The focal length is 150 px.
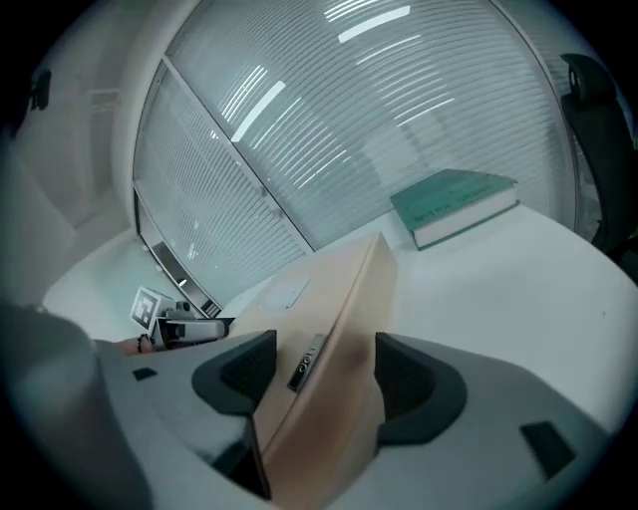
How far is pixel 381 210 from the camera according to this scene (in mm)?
411

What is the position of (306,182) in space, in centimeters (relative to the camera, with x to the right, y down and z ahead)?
(-4.1, -22.5, 43.9)

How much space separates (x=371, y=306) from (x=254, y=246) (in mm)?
629

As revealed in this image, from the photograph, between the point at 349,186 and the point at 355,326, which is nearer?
the point at 355,326

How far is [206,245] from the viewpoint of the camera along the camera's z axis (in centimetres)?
76.1

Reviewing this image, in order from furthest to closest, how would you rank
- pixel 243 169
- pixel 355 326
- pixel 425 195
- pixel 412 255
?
pixel 243 169 → pixel 425 195 → pixel 412 255 → pixel 355 326

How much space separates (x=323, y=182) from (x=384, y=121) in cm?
23.9

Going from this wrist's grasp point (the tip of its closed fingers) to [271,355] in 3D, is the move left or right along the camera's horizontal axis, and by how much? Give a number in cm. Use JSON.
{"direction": "left", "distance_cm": 2.5}

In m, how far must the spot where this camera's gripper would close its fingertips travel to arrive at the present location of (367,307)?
0.05

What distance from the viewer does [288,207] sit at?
0.50 m

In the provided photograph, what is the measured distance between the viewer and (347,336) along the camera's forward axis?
3.53 inches

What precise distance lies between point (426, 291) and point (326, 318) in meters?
0.11

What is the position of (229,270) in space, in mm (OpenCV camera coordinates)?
(-526, 90, 802)

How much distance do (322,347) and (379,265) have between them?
98 millimetres

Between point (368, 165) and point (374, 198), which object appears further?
point (374, 198)

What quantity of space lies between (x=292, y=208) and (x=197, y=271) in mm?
994

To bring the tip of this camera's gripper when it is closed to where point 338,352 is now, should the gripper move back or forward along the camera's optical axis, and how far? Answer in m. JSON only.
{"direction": "back", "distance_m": 0.026}

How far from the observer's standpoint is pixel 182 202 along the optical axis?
660 millimetres

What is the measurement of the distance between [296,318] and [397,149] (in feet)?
1.44

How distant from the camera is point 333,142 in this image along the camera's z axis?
357mm

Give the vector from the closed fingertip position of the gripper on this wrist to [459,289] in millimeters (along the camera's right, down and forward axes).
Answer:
(135, -21, 1)

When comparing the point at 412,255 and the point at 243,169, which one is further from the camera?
the point at 243,169

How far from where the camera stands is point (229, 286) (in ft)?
2.92

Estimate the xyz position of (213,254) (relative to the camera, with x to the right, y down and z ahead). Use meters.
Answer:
(-0.622, -0.004, 0.777)

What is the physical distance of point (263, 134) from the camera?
39.1cm

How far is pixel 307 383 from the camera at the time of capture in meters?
0.07

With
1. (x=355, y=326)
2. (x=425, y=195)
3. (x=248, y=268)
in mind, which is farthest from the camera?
(x=248, y=268)
